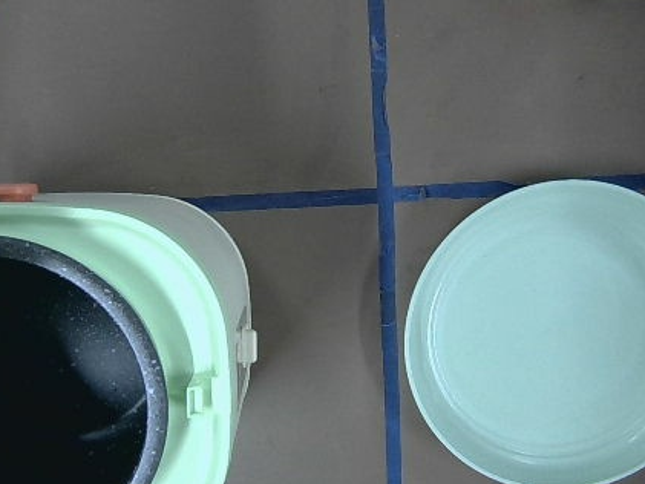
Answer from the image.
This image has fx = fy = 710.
Depth estimate for the point at 590,160, please. [metres] Format: JSON
=> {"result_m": 0.446}
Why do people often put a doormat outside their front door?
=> It lets people wipe dirt off their shoes before they come inside.
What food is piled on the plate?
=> There is no food on the plate; it is empty.
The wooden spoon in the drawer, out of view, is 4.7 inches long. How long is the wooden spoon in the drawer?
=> 4.7 inches
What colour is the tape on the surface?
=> The tape is blue.
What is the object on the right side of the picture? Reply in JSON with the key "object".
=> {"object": "plate"}
